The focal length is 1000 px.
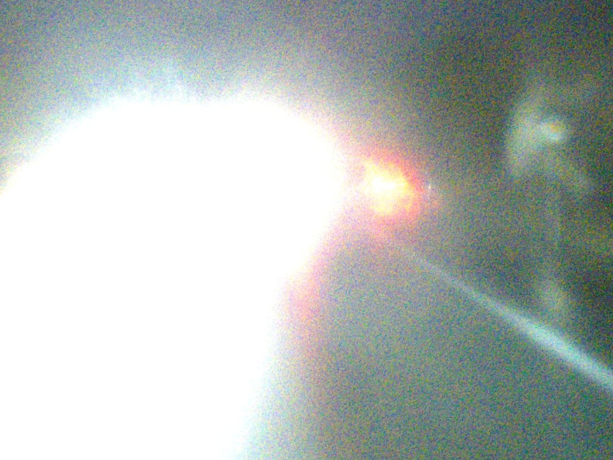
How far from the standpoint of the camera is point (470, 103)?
27360mm

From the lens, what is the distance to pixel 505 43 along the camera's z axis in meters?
26.8

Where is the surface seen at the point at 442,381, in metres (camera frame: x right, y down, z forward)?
(0.99, 1.05, 7.42)

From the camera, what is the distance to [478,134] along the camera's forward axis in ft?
89.2

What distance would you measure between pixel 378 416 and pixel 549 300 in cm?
2157

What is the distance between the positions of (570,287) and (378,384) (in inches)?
810

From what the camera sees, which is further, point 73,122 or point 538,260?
point 538,260

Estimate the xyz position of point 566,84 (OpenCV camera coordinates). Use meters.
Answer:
(6.97, -3.71, 26.73)

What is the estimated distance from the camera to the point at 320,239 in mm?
24984

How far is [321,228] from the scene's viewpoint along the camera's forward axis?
24.9m

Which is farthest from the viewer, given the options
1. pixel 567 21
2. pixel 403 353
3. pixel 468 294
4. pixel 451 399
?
pixel 567 21

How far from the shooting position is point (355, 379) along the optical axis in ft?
24.9

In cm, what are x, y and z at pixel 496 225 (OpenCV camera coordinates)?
(517, -12, 2738)

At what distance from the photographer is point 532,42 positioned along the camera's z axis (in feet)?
87.9

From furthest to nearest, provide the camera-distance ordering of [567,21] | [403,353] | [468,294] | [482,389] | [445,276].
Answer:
1. [567,21]
2. [445,276]
3. [468,294]
4. [403,353]
5. [482,389]

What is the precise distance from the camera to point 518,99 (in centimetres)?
2702

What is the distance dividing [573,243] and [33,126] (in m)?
18.5

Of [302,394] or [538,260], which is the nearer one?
[302,394]

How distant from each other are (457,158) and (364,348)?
62.7 feet

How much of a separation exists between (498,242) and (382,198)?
23604 millimetres

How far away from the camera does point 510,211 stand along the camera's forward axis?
27.3 meters

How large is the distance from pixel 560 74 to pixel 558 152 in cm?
199
